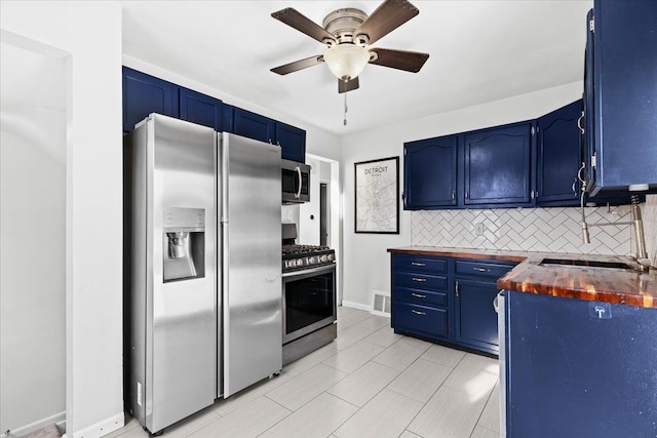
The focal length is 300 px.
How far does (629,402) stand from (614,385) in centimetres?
7

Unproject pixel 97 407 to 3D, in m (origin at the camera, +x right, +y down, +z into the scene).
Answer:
(-1.34, 1.09, 1.74)

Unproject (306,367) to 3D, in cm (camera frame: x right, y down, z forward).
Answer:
(-20, 132, 268)

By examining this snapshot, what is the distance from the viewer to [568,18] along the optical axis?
1976mm

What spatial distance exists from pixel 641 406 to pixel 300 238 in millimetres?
3932

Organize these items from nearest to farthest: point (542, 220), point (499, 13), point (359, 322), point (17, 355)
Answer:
point (499, 13), point (17, 355), point (542, 220), point (359, 322)

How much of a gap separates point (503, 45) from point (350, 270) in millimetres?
3273

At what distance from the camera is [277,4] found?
1.87 m

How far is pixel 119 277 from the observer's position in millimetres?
1839

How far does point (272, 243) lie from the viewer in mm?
2436

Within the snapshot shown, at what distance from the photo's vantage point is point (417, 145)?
356cm

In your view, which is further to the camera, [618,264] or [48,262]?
[48,262]

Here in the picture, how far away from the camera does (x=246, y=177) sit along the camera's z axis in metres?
2.25

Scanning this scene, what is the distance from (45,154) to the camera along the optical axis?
2547 millimetres

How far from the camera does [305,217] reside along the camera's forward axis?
4793mm

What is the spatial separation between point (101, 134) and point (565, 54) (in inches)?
134

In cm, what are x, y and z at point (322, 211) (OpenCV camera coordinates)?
(-11, -14, 573)

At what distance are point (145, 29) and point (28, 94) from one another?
1131 mm

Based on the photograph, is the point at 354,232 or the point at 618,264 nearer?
the point at 618,264

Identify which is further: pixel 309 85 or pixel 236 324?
pixel 309 85

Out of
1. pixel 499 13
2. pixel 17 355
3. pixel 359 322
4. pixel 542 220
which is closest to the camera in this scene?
pixel 499 13

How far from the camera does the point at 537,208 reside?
121 inches

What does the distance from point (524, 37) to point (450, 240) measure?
7.10ft
